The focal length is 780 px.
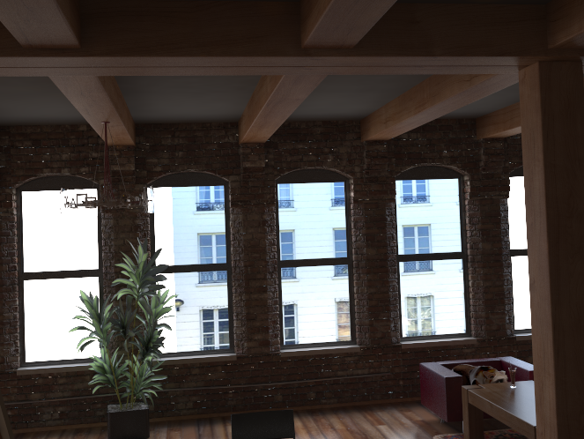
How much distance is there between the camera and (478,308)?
378 inches

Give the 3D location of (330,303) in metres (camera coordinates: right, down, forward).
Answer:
(0.47, 1.02, 9.47)

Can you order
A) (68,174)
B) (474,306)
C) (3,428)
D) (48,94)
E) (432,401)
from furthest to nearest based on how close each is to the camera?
(474,306) → (68,174) → (432,401) → (48,94) → (3,428)

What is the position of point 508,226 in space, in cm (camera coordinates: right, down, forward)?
(274, 9, 978)

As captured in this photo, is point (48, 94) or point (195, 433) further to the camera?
point (195, 433)

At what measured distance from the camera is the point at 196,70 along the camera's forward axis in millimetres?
4611

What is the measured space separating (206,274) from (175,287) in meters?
0.39

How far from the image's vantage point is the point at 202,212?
9.30m

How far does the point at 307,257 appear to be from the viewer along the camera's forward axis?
31.0 feet

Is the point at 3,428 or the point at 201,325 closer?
the point at 3,428

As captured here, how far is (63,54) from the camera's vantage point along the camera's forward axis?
4.13 meters

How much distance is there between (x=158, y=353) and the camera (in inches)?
326

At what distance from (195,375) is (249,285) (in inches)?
47.1

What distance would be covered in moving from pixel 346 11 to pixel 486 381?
5.32m

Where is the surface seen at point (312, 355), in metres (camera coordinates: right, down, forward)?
(0.24, 1.60, 9.26)

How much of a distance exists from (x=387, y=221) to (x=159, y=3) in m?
5.66

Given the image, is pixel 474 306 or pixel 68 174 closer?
pixel 68 174

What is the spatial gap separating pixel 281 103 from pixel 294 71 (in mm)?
1469

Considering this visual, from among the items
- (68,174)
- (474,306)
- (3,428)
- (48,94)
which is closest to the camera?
(3,428)

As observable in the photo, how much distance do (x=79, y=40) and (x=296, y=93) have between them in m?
2.04

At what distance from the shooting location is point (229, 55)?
4.25 meters

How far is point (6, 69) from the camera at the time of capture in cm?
440

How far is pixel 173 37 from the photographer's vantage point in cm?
421
